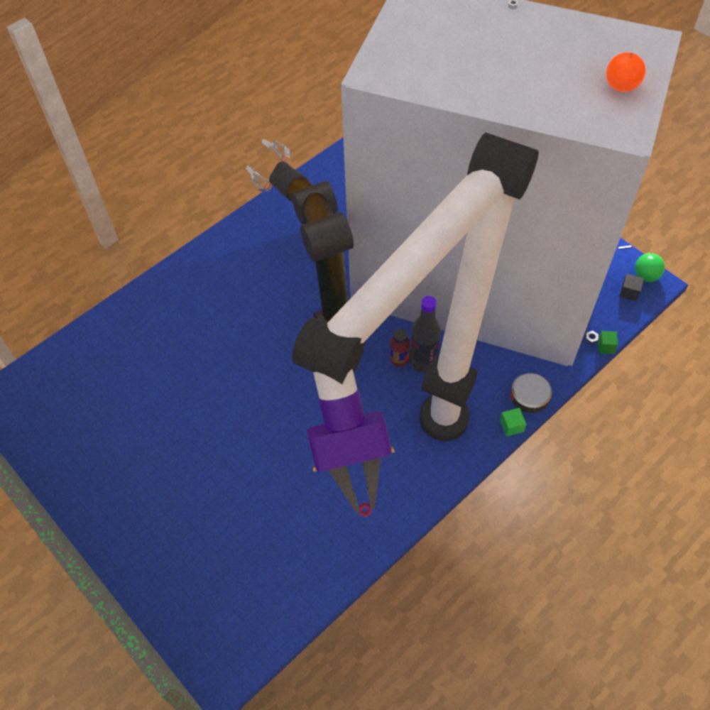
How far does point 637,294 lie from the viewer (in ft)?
6.461

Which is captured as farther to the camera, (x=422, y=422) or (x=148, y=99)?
(x=148, y=99)

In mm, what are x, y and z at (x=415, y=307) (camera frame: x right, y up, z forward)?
(136, 107, 1923)

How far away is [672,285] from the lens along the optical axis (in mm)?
2014

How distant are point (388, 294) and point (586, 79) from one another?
0.530 m

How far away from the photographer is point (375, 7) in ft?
13.212

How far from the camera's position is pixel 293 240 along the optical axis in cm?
210.9

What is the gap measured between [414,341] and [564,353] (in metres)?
0.335

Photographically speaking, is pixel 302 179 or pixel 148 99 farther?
pixel 148 99

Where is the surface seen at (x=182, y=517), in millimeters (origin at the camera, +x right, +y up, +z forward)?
(-348, -329, 1736)

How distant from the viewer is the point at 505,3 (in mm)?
1565

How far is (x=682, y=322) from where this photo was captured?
306.3 cm

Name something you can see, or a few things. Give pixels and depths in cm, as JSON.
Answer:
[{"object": "can", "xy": [530, 392], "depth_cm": 183.1}, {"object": "cube", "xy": [631, 287], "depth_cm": 196.4}]

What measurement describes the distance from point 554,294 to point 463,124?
44.2cm

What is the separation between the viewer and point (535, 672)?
244.9 centimetres

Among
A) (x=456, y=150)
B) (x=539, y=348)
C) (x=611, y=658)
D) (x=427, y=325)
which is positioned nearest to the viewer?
(x=456, y=150)

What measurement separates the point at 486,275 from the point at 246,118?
246.1cm

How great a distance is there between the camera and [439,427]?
1793mm
